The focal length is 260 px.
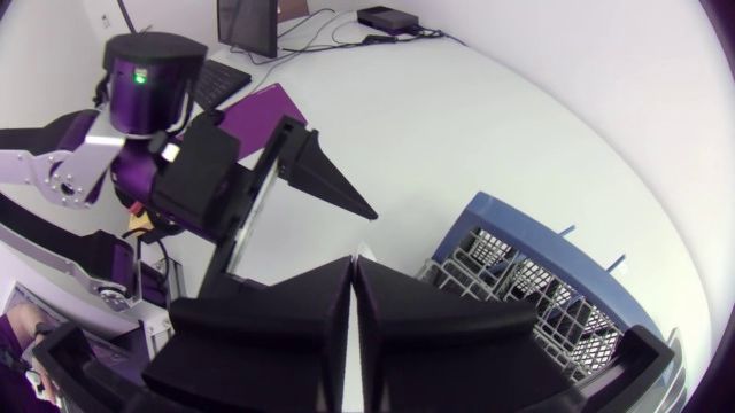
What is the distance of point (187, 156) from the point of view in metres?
0.100

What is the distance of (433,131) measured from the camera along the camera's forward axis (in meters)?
0.456

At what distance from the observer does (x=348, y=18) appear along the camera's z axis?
93.3 cm

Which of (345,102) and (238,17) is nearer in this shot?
(345,102)

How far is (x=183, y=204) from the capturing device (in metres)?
0.094

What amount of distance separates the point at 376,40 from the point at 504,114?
48.1cm

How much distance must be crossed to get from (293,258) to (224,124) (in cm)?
41.8

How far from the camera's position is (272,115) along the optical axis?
554 mm

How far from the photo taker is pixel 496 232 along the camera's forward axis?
0.378ft

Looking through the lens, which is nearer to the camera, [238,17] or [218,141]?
[218,141]

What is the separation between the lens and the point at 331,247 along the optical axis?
0.350m

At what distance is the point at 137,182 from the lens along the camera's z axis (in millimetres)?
131

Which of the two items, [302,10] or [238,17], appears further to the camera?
[302,10]

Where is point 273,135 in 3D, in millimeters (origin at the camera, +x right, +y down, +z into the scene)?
(-62, -43, 185)

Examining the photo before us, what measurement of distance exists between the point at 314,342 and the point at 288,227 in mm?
352

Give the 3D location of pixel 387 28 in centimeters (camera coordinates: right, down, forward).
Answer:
(10.3, -55.7, 75.0)

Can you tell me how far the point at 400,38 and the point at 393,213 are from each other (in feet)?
2.137

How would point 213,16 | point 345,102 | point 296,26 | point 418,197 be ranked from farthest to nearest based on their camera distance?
point 213,16 > point 296,26 > point 345,102 > point 418,197

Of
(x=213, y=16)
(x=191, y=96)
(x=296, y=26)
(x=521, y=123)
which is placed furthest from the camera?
(x=213, y=16)

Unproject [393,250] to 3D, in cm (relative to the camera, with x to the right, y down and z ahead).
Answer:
(4.8, 7.5, 33.5)

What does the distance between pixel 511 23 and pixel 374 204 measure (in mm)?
601

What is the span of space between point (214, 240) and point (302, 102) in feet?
1.572

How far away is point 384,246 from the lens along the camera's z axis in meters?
0.340
